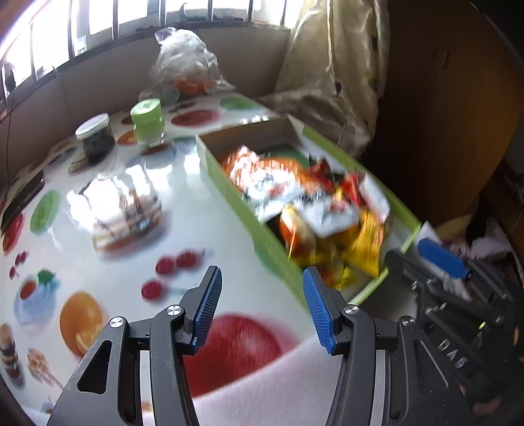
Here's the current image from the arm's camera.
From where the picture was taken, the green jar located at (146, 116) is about 23.9 cm away.
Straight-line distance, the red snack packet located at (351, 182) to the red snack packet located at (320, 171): 3.7 cm.
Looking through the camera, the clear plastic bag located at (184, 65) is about 33.0 cm away.
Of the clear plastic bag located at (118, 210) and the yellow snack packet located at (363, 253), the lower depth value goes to the yellow snack packet.
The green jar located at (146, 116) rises 6.1 cm from the table.
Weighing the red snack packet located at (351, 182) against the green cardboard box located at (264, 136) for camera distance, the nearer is the red snack packet.
